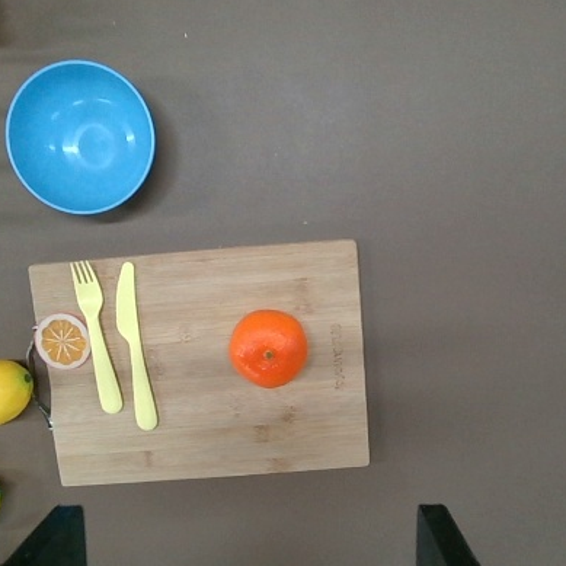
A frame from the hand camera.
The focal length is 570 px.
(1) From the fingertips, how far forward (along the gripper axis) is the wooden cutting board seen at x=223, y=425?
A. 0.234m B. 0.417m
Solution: B. 0.417m
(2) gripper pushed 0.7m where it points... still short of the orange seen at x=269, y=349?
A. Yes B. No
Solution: B. No
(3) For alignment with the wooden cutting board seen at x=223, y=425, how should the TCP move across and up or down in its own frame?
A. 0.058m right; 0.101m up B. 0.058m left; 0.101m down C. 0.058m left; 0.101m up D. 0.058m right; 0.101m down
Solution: B. 0.058m left; 0.101m down
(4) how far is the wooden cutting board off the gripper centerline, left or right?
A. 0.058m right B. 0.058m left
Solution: B. 0.058m left
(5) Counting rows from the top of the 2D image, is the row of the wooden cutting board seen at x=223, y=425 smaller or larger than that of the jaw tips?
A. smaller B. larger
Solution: A. smaller
